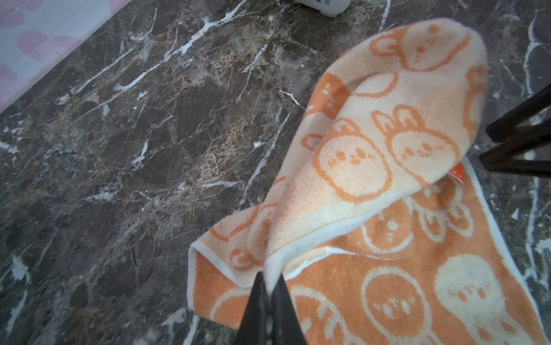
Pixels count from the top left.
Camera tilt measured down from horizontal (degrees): 72
